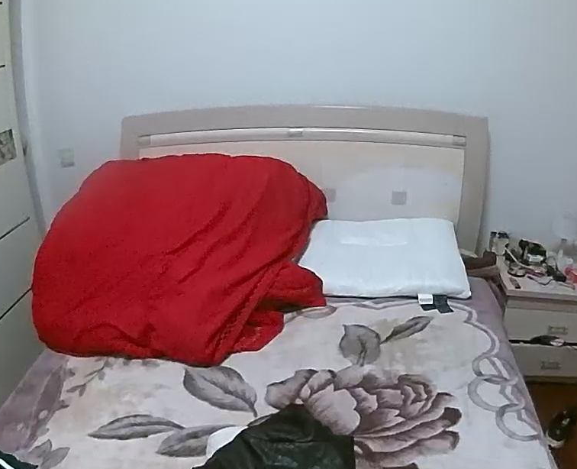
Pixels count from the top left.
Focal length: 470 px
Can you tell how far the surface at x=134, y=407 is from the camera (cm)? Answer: About 81.6 centimeters.
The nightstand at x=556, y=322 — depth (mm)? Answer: About 1237 millimeters.
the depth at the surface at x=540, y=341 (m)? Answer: About 1.259 meters.
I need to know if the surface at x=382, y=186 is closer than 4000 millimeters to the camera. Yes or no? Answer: Yes.
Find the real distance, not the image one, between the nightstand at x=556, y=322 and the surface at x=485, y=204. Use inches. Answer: About 17.5 inches.
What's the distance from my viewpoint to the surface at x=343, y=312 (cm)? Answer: About 108.9 centimeters.
